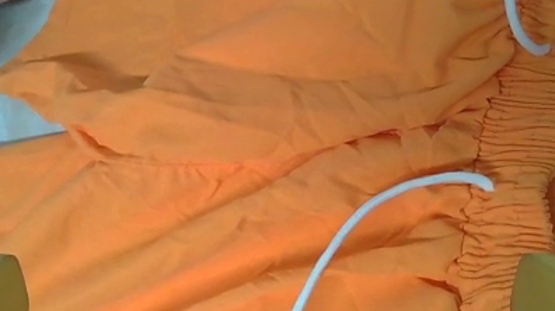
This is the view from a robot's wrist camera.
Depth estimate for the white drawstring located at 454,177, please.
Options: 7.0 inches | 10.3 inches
10.3 inches
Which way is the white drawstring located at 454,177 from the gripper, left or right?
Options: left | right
right
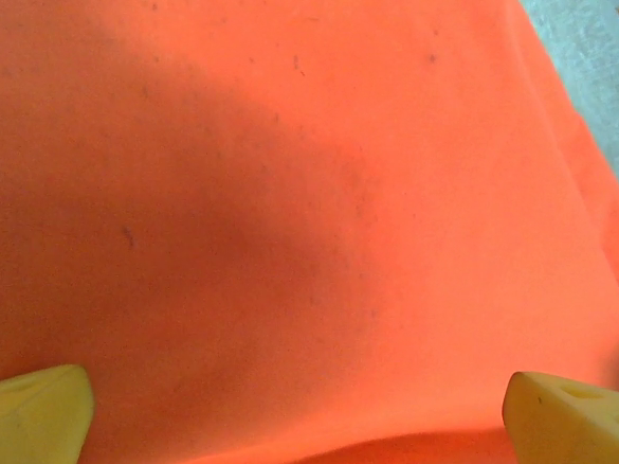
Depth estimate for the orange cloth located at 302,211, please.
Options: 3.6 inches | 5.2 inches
5.2 inches
